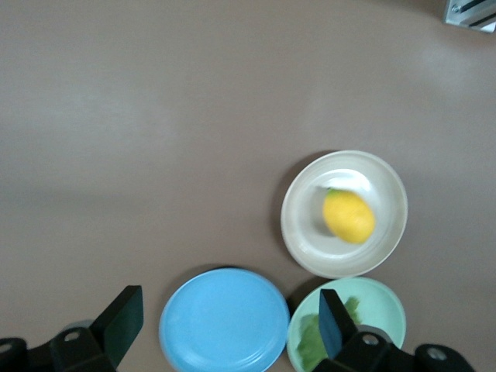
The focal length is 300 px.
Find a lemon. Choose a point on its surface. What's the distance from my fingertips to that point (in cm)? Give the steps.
Where the fingertips would meet: pixel (231, 302), depth: about 16.4 cm
Lemon: pixel (349, 217), depth: about 41.0 cm
Forward = object depth - fingertip depth = 41.0 - 16.4 = 24.6 cm
Right of the fingertips: about 14.5 cm
Down from the fingertips: about -2.4 cm
Distance = sqrt(forward^2 + right^2 + down^2) = sqrt(24.6^2 + 14.5^2 + (-2.4)^2) = 28.7 cm
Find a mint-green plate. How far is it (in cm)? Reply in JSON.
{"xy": [380, 309], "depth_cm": 49.7}
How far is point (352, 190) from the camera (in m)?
0.463
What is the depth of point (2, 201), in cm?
42.6
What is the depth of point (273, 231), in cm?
47.2
